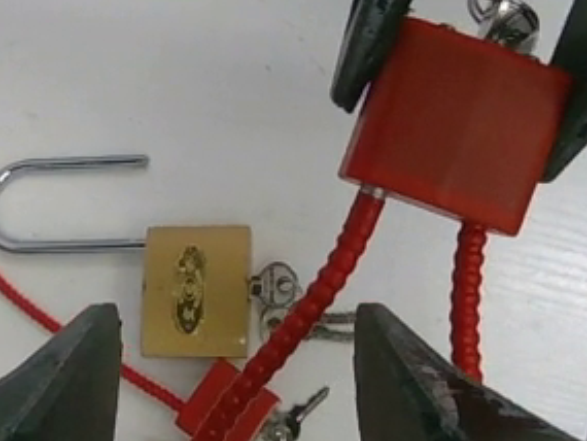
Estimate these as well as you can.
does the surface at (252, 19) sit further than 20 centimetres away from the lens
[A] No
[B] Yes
B
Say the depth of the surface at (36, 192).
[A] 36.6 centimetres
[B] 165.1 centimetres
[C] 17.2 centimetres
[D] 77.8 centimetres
A
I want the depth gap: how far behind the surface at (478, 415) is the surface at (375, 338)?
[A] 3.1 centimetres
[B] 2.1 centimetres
A
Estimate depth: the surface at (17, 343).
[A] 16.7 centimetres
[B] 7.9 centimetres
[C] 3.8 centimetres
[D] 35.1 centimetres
D
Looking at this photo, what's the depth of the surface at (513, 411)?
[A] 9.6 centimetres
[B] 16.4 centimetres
A
